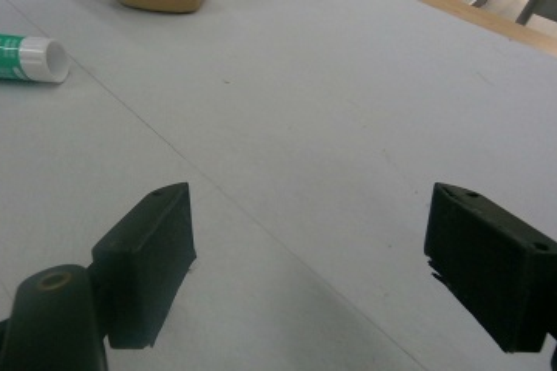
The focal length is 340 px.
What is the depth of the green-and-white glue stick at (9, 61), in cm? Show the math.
Actual size ≈ 2.3 cm
Edges: (8, 77), (11, 35)
Apparent size = √((11 − 8)² + (77 − 35)²) = 42 px
Depth = focal length × actual size / apparent size = 340 × 2.3 / 42 = 18.6 cm
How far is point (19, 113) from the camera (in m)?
0.189
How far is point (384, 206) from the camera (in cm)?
17.1
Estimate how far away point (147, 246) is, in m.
0.070
